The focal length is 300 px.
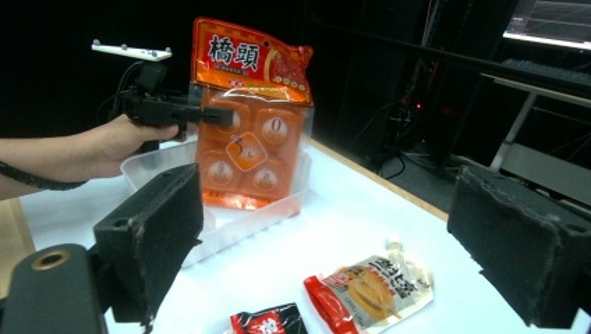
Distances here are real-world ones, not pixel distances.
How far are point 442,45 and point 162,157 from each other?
1.90 metres

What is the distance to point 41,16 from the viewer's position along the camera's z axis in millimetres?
833

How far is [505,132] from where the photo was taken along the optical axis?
1755 millimetres

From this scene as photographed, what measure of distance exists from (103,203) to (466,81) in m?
1.70

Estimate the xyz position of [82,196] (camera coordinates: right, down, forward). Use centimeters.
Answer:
(-32.0, 4.6, 45.5)

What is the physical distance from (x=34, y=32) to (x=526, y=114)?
6.143 ft

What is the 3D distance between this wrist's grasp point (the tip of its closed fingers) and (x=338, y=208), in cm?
40.2

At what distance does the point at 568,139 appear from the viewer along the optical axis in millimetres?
1475

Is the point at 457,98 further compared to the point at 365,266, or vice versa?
the point at 457,98

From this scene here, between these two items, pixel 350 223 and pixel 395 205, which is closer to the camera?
pixel 350 223

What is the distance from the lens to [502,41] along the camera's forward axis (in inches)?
53.18

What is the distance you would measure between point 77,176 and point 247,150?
0.715ft

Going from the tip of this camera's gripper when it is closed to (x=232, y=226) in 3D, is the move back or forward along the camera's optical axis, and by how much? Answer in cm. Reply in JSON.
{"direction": "forward", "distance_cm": 26.3}

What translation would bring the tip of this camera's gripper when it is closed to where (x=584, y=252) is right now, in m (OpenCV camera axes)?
(0.048, 0.010, -0.053)

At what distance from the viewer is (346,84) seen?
5.575ft

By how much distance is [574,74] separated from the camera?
3.857 feet

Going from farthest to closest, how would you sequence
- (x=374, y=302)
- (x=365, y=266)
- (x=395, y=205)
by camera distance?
1. (x=395, y=205)
2. (x=365, y=266)
3. (x=374, y=302)

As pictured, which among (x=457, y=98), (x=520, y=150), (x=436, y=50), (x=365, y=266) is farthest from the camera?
(x=457, y=98)

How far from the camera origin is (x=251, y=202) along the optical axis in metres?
0.47

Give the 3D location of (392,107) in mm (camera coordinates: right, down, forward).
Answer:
(567, -342, 1759)

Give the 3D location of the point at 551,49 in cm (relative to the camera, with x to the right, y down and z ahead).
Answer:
(107.9, -49.4, 126.6)

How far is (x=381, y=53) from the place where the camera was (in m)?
1.54

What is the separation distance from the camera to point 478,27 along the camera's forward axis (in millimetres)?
1534

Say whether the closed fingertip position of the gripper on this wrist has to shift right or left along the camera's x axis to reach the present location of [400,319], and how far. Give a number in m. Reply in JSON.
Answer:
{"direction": "right", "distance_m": 0.110}

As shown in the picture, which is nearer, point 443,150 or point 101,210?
point 101,210

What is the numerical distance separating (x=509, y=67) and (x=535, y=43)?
0.55m

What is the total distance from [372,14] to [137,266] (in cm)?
177.6
